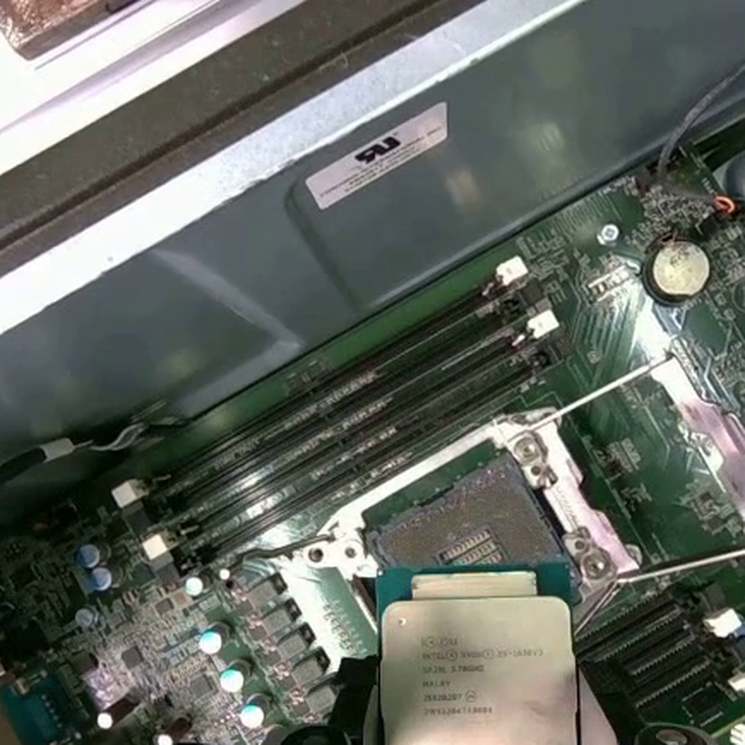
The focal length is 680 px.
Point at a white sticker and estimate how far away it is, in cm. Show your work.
Pixel: (362, 166)
Edges: (313, 195), (445, 118)
Apparent span = sqrt((445 - 313)^2 + (195 - 118)^2) = 153 px
True span ≈ 3.0 cm
Distance from the camera = focal length * true span / apparent span = 680 * 3.0 / 153 = 13.3 cm
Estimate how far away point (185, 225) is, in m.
0.094
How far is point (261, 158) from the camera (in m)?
0.093
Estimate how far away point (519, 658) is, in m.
0.149
